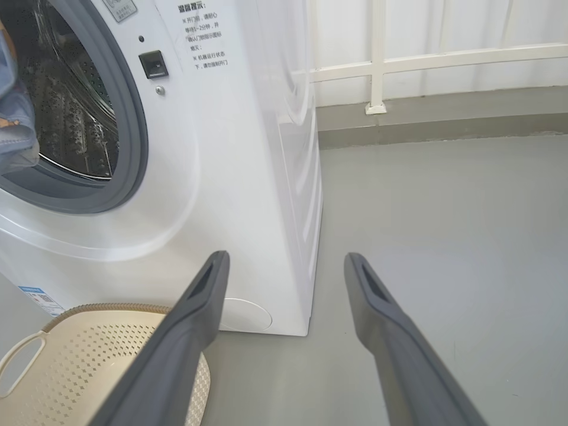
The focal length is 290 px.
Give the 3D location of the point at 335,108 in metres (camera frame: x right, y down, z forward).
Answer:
(0.202, -0.410, 1.135)

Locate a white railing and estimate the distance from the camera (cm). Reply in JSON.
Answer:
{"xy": [431, 58], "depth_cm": 91.7}

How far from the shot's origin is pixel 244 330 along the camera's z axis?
1.713 ft

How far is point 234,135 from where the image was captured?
27.4 centimetres

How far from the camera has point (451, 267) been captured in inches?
23.02

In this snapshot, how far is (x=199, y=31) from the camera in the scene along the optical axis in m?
0.219

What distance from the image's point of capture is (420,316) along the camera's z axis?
0.514 metres

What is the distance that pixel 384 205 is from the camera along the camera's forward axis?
2.505 feet

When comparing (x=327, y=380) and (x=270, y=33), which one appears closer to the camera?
(x=270, y=33)

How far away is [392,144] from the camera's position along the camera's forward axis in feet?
3.255

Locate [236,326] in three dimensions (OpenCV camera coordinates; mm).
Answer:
(-85, 204, 517)

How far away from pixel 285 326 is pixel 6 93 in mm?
460

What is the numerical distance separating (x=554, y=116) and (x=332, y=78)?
679 millimetres

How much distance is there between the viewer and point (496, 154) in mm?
846

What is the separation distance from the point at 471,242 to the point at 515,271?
0.095 m

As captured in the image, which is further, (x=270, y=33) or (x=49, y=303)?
(x=49, y=303)

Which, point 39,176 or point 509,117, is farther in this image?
point 509,117

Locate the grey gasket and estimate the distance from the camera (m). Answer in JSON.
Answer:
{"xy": [126, 135], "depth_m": 0.308}

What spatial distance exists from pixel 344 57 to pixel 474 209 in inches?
24.87
